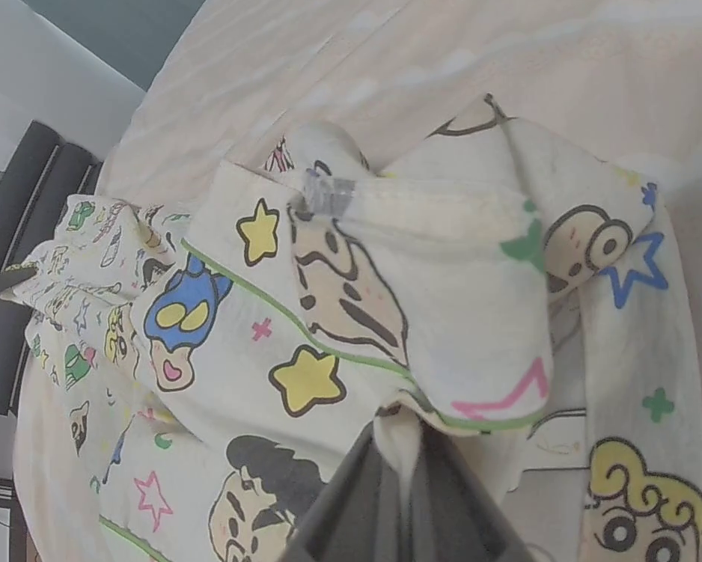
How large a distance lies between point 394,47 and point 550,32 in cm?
9.2

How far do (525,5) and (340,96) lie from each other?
0.114 meters

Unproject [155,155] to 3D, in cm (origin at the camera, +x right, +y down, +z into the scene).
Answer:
(-21.6, -12.9, 38.8)

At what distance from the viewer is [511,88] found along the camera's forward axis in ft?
0.465

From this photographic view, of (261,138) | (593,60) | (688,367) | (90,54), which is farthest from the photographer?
(90,54)

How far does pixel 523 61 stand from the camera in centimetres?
14.2

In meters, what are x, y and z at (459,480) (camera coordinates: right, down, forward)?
(0.020, 0.039, 0.069)

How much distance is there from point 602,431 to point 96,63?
227.0cm

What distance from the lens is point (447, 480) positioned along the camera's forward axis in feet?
0.233

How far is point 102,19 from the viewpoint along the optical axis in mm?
1355

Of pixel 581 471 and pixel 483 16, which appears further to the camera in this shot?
pixel 483 16

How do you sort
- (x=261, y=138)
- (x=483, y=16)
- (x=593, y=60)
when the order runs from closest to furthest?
(x=593, y=60)
(x=483, y=16)
(x=261, y=138)

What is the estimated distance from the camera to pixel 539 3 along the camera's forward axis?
0.145m

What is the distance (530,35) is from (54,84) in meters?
2.086

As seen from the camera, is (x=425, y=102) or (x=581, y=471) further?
(x=425, y=102)

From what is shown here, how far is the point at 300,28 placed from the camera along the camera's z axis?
0.286 m

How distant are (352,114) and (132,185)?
0.316m

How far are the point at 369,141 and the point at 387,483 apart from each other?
15.5 centimetres

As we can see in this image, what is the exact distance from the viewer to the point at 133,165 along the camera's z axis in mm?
430

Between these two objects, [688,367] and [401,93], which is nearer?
[688,367]

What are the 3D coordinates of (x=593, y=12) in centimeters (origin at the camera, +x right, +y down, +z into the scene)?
(10.7, -11.7, 12.6)

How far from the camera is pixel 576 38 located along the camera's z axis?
0.420 feet

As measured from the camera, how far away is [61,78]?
143.7 centimetres
